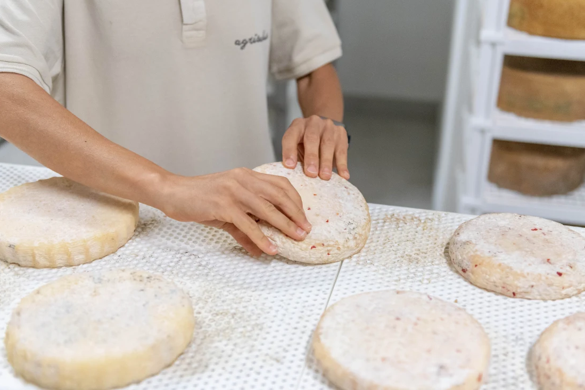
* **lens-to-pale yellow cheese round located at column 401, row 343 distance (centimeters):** 97.9
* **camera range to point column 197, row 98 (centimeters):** 146.7
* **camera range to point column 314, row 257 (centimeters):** 112.3
